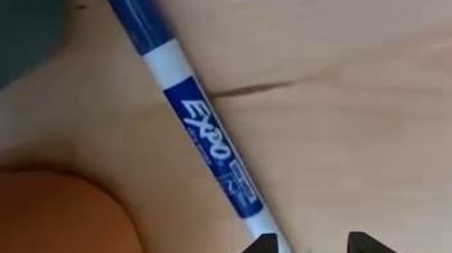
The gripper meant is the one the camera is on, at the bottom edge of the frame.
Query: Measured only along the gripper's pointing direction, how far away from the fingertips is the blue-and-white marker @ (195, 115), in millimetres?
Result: ~30 mm.
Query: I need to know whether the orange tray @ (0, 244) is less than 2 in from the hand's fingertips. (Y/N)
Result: N.
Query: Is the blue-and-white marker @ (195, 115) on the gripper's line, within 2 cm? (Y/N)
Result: N.
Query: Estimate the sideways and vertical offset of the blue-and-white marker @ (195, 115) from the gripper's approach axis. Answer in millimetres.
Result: 30 mm left, 29 mm up.
